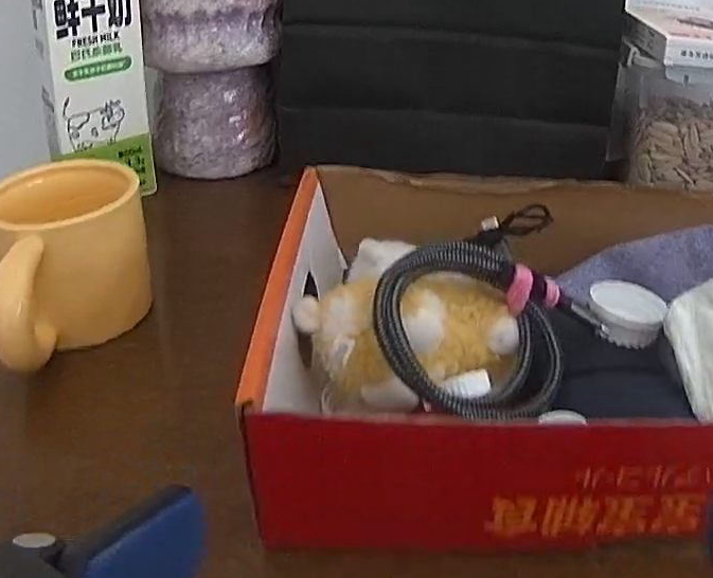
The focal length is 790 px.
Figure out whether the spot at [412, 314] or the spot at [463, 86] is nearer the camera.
the spot at [412, 314]
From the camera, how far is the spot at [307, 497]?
about 27.9 centimeters
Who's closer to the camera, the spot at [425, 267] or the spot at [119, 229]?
the spot at [425, 267]
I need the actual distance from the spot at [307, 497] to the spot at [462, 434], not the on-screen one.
about 6.3 centimeters
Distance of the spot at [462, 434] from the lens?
about 25.7 centimeters
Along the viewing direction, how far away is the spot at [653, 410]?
about 31.9 centimeters
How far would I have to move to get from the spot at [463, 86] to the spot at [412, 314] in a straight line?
about 31.1 centimeters
